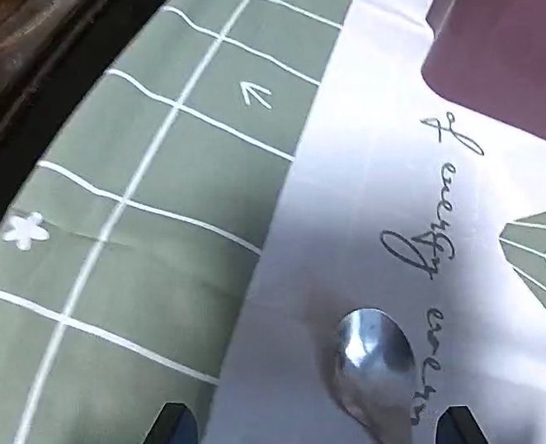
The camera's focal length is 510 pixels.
The point at column 163, row 430 lies at roughly 99 mm from the camera.
The point at column 308, row 129 lies at roughly 207 mm from the camera.
The point at column 444, row 389 lies at roughly 156 mm from the camera.
